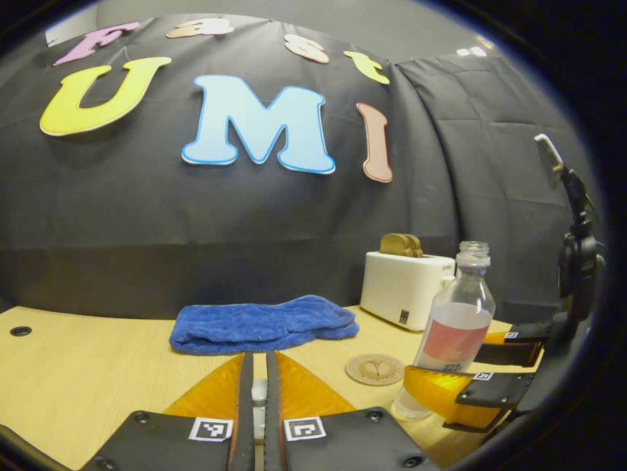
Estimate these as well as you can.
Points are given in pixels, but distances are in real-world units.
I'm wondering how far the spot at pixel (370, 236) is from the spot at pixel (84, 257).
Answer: Close to 75.2 centimetres.
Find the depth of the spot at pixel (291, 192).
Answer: 55.7 centimetres from the camera.
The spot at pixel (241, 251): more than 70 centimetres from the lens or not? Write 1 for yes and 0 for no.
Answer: 0
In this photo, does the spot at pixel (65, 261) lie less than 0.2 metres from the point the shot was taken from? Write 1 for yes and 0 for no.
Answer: 0
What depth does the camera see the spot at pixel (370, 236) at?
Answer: Close to 69.0 centimetres.
